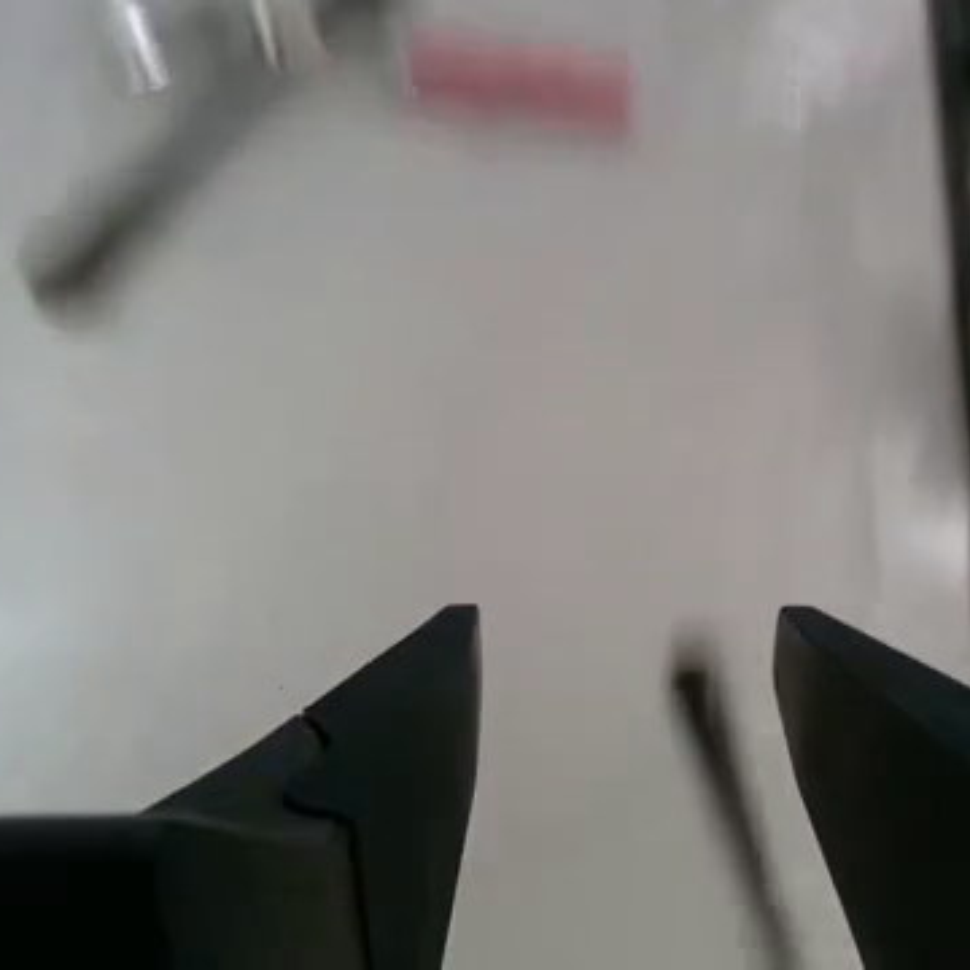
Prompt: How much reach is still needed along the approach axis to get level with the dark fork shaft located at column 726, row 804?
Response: 17.8 centimeters

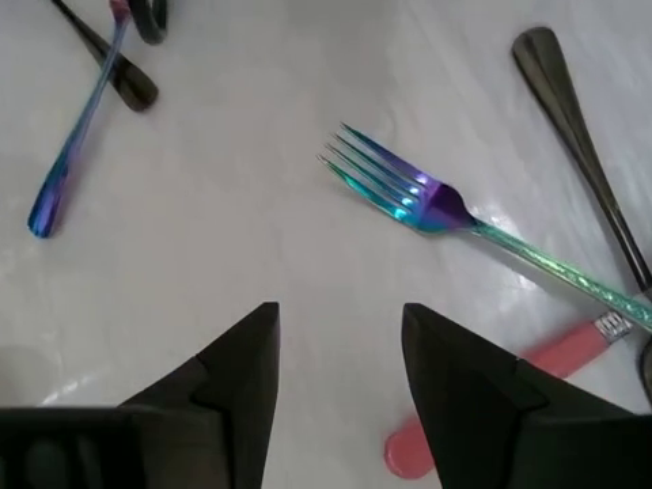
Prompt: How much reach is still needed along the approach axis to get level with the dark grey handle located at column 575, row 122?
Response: 10.0 centimeters

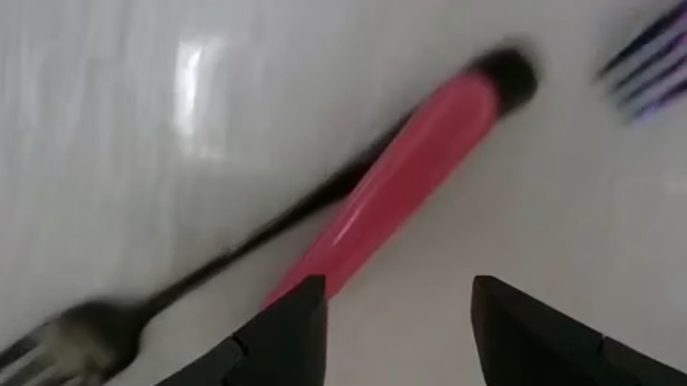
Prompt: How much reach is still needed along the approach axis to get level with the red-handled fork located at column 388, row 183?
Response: 7.0 centimeters

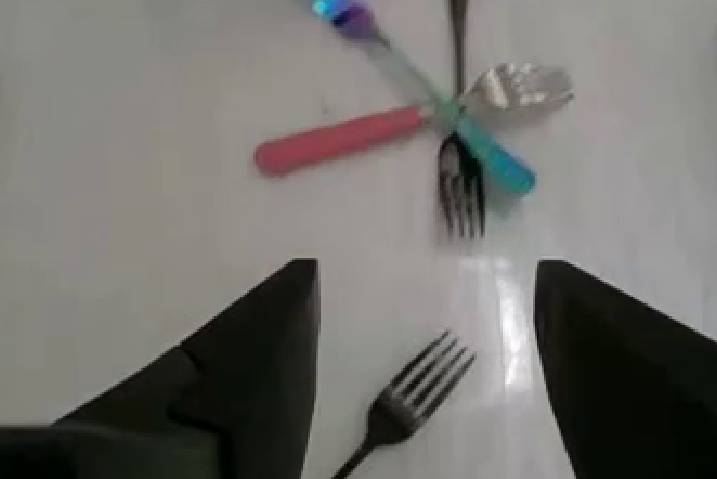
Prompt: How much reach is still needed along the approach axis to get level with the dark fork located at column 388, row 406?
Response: 19.0 centimeters

